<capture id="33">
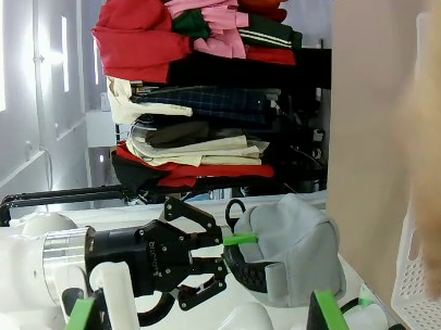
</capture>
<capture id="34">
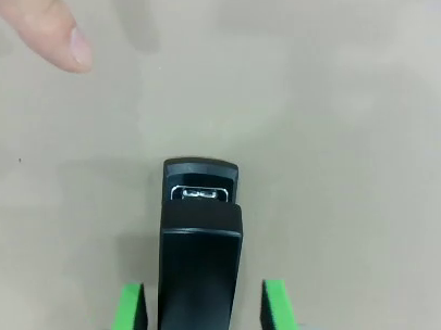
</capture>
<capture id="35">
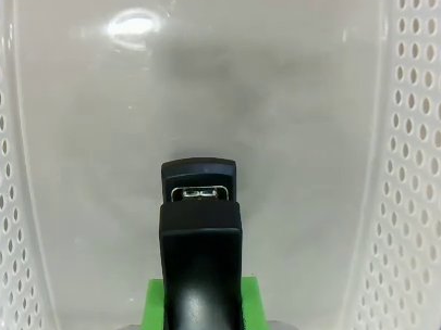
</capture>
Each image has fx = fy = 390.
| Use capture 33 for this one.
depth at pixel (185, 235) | 0.41 meters |
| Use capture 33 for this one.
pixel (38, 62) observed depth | 3.56 meters |
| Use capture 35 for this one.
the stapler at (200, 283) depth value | 0.12 meters |
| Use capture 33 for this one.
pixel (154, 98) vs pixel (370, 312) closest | Pixel (370, 312) |
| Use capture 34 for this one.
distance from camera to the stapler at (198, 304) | 0.13 meters |
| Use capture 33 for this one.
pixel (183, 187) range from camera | 2.12 meters |
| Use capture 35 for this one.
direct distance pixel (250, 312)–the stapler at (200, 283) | 0.02 meters |
